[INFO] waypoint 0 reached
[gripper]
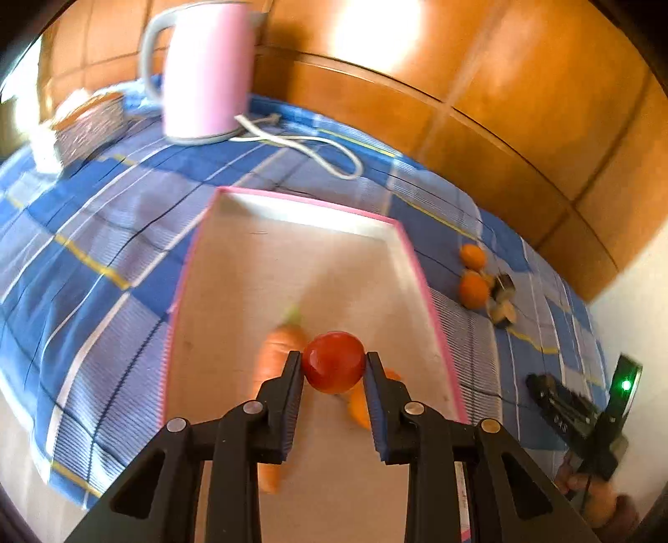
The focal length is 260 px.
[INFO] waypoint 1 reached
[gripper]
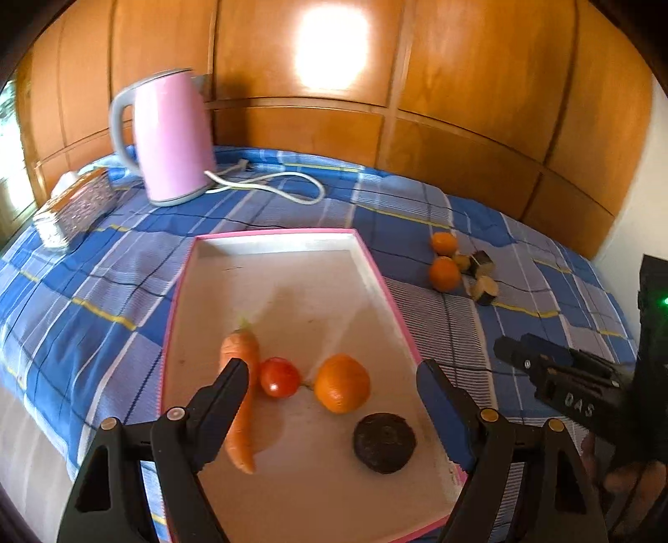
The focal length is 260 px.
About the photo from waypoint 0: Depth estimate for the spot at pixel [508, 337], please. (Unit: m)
0.270 m
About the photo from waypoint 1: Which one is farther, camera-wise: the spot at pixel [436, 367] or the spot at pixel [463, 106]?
the spot at pixel [463, 106]
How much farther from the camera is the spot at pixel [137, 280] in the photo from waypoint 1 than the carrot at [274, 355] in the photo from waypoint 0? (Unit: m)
0.105 m
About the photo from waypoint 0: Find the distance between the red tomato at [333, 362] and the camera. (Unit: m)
0.106 m
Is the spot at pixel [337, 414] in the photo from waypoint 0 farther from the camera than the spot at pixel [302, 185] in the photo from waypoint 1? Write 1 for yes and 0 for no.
0
